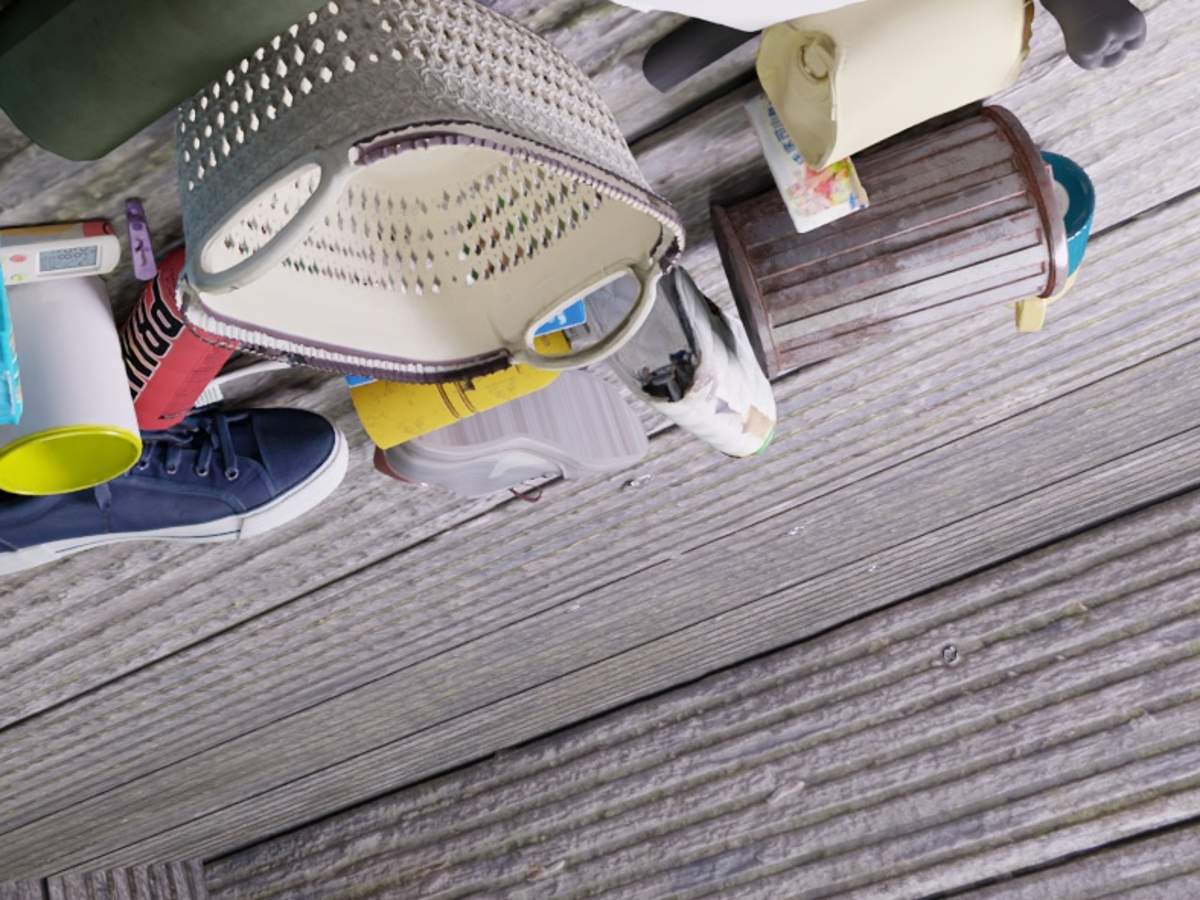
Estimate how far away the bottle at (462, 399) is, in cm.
97.2
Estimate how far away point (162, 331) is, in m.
0.78
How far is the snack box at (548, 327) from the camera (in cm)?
88.8
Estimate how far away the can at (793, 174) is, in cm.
81.3
